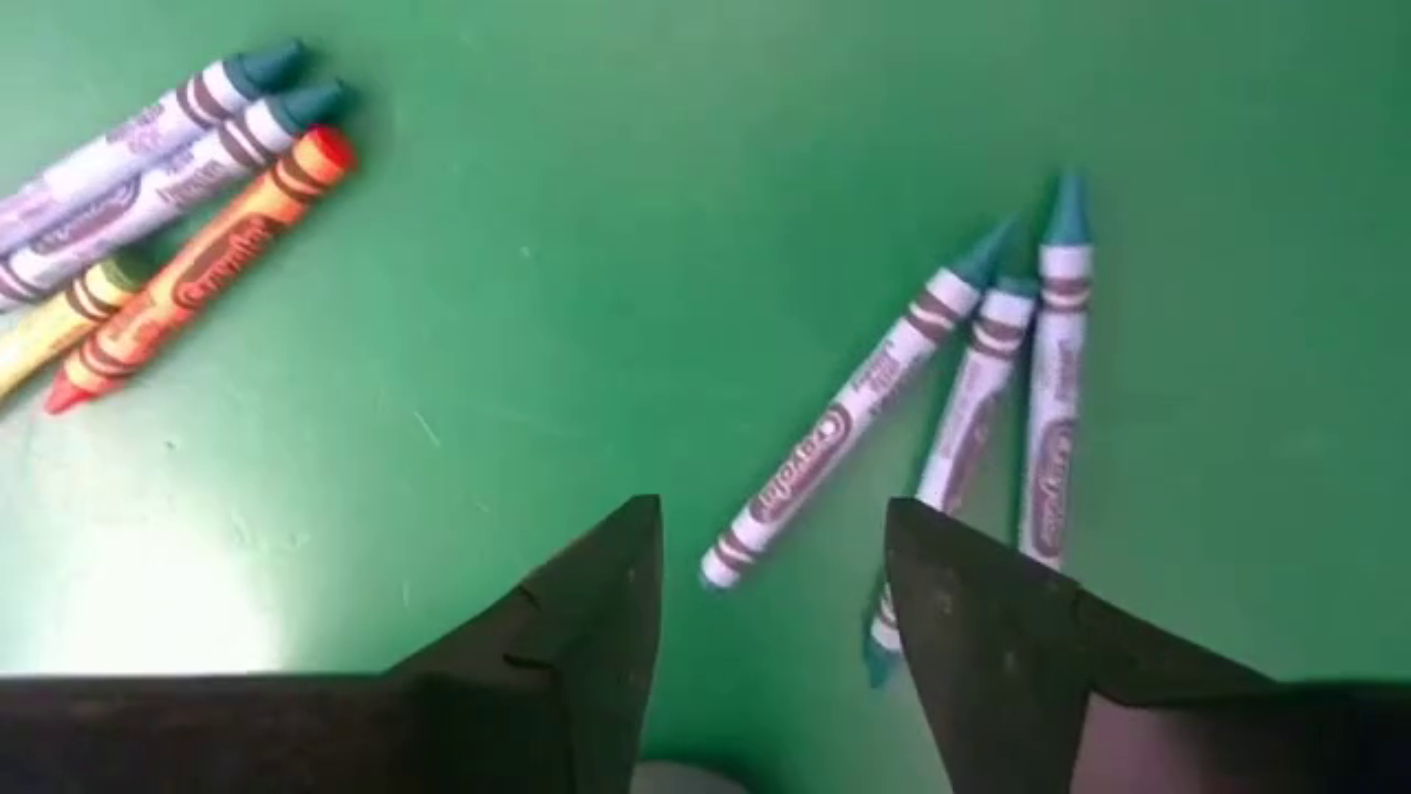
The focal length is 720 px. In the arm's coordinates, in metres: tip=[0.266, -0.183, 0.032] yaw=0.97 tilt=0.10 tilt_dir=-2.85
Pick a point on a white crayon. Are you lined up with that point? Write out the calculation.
White crayon: at (949, 298)
Where the gripper would land: (776, 452)
Offset right in the image ≈ 0.029 m
Offset up in the image ≈ 0.032 m
Image right, in the arm's axes = (cos(yaw), sin(yaw)) = (cos(0.97), sin(0.97)) = (0.565, 0.825)
Image up, in the arm's axes = (-sin(yaw), cos(yaw)) = (-0.825, 0.565)
Move = offset right * image right + offset up * image up = 0.029 * (0.565, 0.825) + 0.032 * (-0.825, 0.565) = (-0.010, 0.042) m
Target = tip + move = (0.266, -0.183) + (-0.010, 0.042) = (0.256, -0.141) m
Length of the move = sqrt((-0.010)^2 + 0.042^2) = 0.043 m
Lined up (within 0.02 m)? 0.043 >= 0.02, so no
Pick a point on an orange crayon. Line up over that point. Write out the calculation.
Orange crayon: at (267, 208)
Where the gripper would land: (776, 452)
Offset right in the image ≈ -0.093 m
Offset up in the image ≈ 0.048 m
Image right, in the arm's axes = (cos(yaw), sin(yaw)) = (cos(0.97), sin(0.97)) = (0.565, 0.825)
Image up, in the arm's axes = (-sin(yaw), cos(yaw)) = (-0.825, 0.565)
Move = offset right * image right + offset up * image up = -0.093 * (0.565, 0.825) + 0.048 * (-0.825, 0.565) = (-0.092, -0.050) m
Target = tip + move = (0.266, -0.183) + (-0.092, -0.050) = (0.174, -0.233) m
Length of the move = sqrt((-0.092)^2 + (-0.050)^2) = 0.105 m
Lined up to begin with (within 0.02 m)? 0.105 >= 0.02, so no
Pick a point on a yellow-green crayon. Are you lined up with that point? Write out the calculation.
Yellow-green crayon: at (56, 327)
Where the gripper would land: (776, 452)
Offset right in the image ≈ -0.144 m
Offset up in the image ≈ 0.025 m
Image right, in the arm's axes = (cos(yaw), sin(yaw)) = (cos(0.97), sin(0.97)) = (0.565, 0.825)
Image up, in the arm's axes = (-sin(yaw), cos(yaw)) = (-0.825, 0.565)
Move = offset right * image right + offset up * image up = -0.144 * (0.565, 0.825) + 0.025 * (-0.825, 0.565) = (-0.102, -0.105) m
Target = tip + move = (0.266, -0.183) + (-0.102, -0.105) = (0.164, -0.288) m
Length of the move = sqrt((-0.102)^2 + (-0.105)^2) = 0.146 m
Lined up (within 0.02 m)? 0.146 >= 0.02, so no
